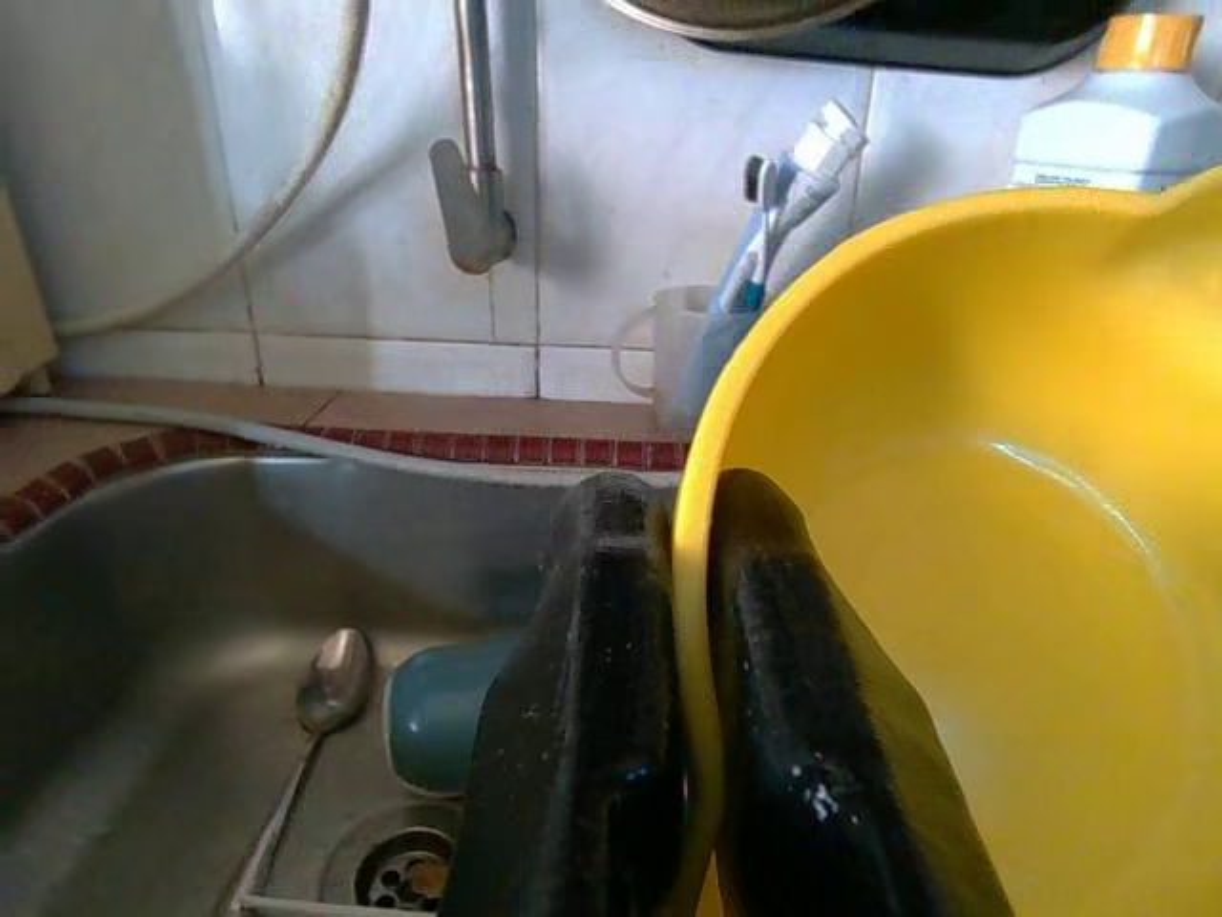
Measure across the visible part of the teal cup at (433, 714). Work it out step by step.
Physical size ≈ 7.3 cm
Edges: (407, 785), (459, 645)
Size in the image = √((459 - 407)² + (785 - 645)²) = 149 px
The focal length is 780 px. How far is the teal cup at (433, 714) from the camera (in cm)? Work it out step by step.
Distance = focal length · physical size / size in the image = 780 · 7.3 / 149 = 38.2 cm
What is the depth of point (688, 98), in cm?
43.7
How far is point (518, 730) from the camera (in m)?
0.062
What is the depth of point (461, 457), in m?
0.448
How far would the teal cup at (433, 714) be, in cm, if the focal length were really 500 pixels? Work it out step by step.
Distance = focal length · physical size / size in the image = 500 · 7.3 / 149 = 24.5 cm
